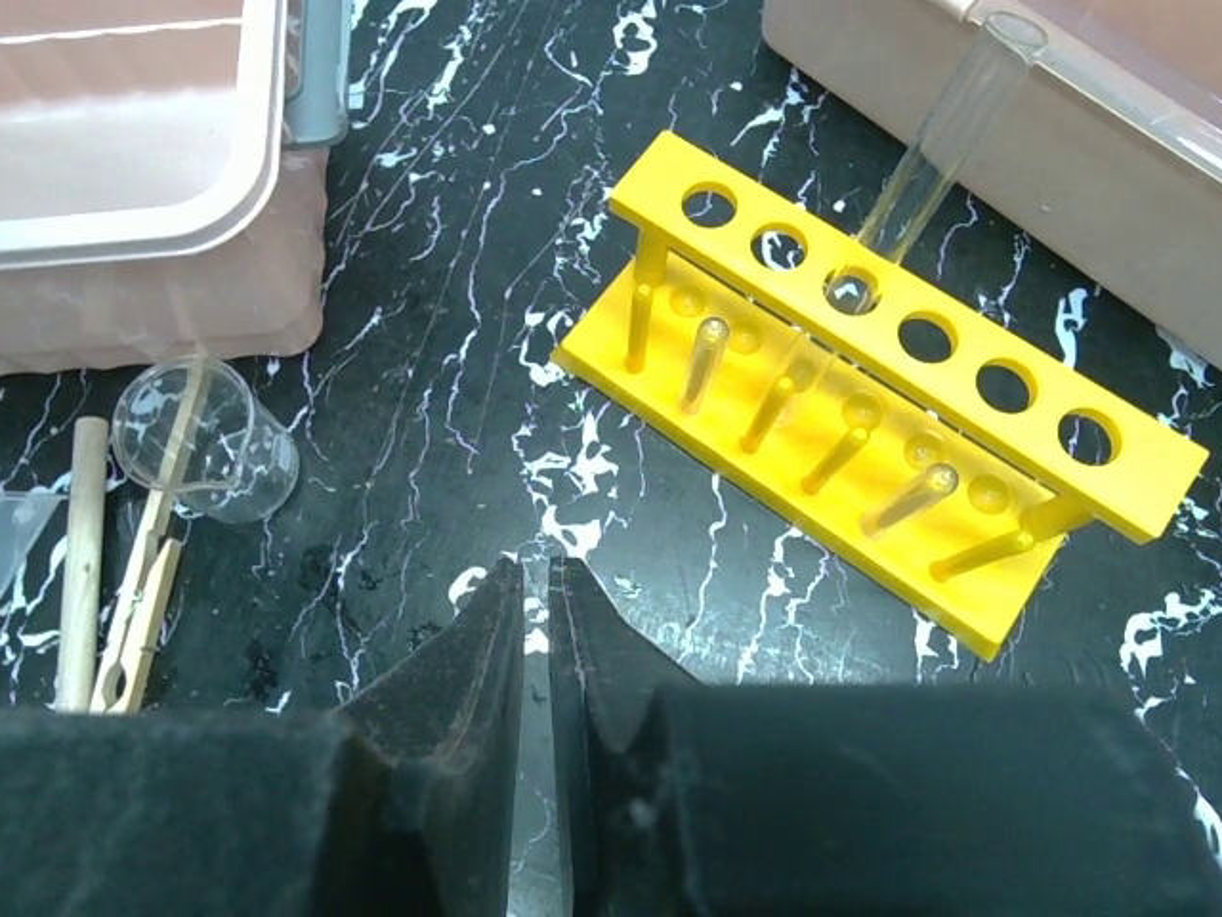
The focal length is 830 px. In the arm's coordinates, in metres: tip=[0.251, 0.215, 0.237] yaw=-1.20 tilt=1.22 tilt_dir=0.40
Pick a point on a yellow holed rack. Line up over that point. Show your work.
Yellow holed rack: pixel (934, 486)
Spot straight below the gripper: (561, 680)
Error right in the picture ≈ 0.137 m
Error up in the picture ≈ 0.056 m
Picture right, in the arm's axes = (cos(yaw), sin(yaw)) = (cos(-1.20), sin(-1.20)) = (0.362, -0.932)
Picture up, in the arm's axes = (-sin(yaw), cos(yaw)) = (0.932, 0.362)
Move = error right × picture right + error up × picture up = 0.137 × (0.362, -0.932) + 0.056 × (0.932, 0.362) = (0.102, -0.107) m
Goal = tip + move = (0.251, 0.215) + (0.102, -0.107) = (0.353, 0.108) m
Length of the move = √(0.102² + (-0.107)²) = 0.148 m
Lined up to begin with (within 0.02 m)? 0.148 ≥ 0.02, so no
